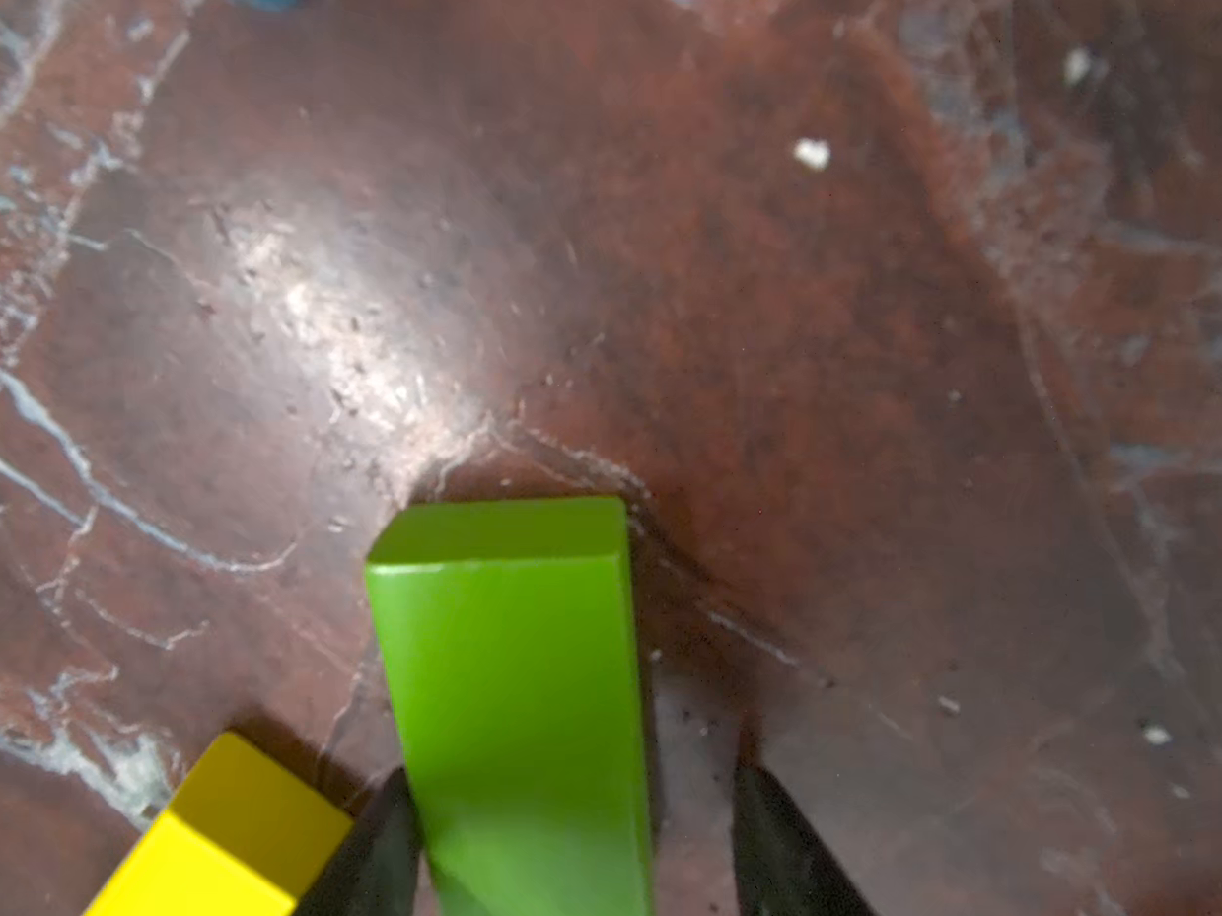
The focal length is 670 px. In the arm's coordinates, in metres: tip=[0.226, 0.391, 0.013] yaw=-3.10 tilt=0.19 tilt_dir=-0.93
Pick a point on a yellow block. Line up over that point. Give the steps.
Yellow block: pixel (202, 875)
Going straight down, the gripper lands at: (579, 794)
Offset right in the picture ≈ -0.051 m
Offset up in the picture ≈ -0.009 m
Picture right, in the arm's axes = (cos(yaw), sin(yaw)) = (cos(-3.10), sin(-3.10)) = (-0.999, -0.042)
Picture up, in the arm's axes = (-sin(yaw), cos(yaw)) = (0.042, -0.999)
Move = offset right * picture right + offset up * picture up = -0.051 * (-0.999, -0.042) + (-0.009) * (0.042, -0.999) = (0.051, 0.011) m
New position = tip + move = (0.226, 0.391) + (0.051, 0.011) = (0.277, 0.402) m
Distance to move = sqrt(0.051^2 + 0.011^2) = 0.052 m
Lined up before the move (within 0.02 m)? 0.052 >= 0.02, so no
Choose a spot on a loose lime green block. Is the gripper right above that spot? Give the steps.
Loose lime green block: pixel (515, 722)
Going straight down, the gripper lands at: (579, 794)
Offset right in the picture ≈ -0.007 m
Offset up in the picture ≈ 0.021 m
Picture right, in the arm's axes = (cos(yaw), sin(yaw)) = (cos(-3.10), sin(-3.10)) = (-0.999, -0.042)
Picture up, in the arm's axes = (-sin(yaw), cos(yaw)) = (0.042, -0.999)
Move = offset right * picture right + offset up * picture up = -0.007 * (-0.999, -0.042) + 0.021 * (0.042, -0.999) = (0.008, -0.021) m
New position = tip + move = (0.226, 0.391) + (0.008, -0.021) = (0.234, 0.370) m
Distance to move = sqrt(0.008^2 + (-0.021)^2) = 0.022 m
Lined up (within 0.02 m)? 0.022 >= 0.02, so no
